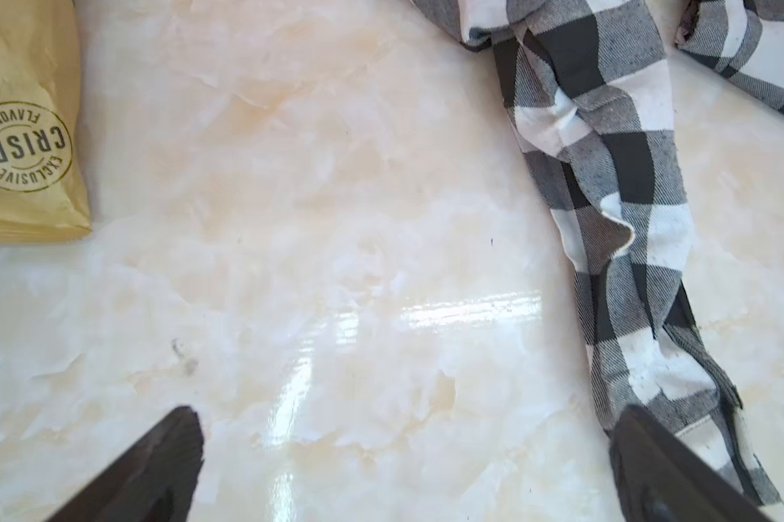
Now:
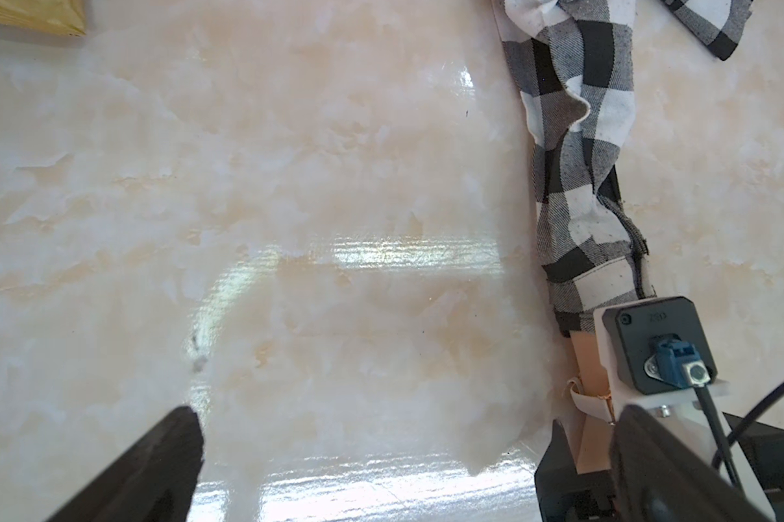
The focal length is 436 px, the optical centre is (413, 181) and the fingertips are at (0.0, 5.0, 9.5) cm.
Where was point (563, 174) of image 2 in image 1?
[613, 315]
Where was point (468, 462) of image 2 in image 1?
out of view
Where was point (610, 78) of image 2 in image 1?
[654, 193]
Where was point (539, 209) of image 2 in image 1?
[590, 353]
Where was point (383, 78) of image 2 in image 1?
[393, 218]
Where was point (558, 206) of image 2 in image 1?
[611, 358]
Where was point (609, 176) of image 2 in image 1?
[675, 301]
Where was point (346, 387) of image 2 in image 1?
out of view
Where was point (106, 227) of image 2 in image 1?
[116, 431]
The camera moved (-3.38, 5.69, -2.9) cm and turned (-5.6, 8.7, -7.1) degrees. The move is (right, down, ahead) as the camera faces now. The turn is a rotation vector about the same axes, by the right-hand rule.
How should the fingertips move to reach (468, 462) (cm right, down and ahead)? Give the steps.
In image 1: out of view, so can't triangulate
Depth by eye: about 28.0 cm
Right of the camera: about 3.6 cm
Down from the camera: about 16.9 cm
Offset = (right, down, depth) - fingertips = (3.6, 16.9, 28.0) - (0.0, 5.0, 9.5) = (3.6, 11.9, 18.5) cm
Between the fingers? no
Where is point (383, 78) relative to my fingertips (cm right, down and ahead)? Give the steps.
In image 1: (393, 218)
Lens distortion: small, but non-square pixels can throw off triangulation
Depth by eye: about 29.7 cm
Right of the camera: about -2.0 cm
Down from the camera: about -6.5 cm
Offset = (right, down, depth) - fingertips = (-2.0, -6.5, 29.7) - (0.0, 5.0, 9.5) = (-2.0, -11.5, 20.2) cm
Between the fingers? no
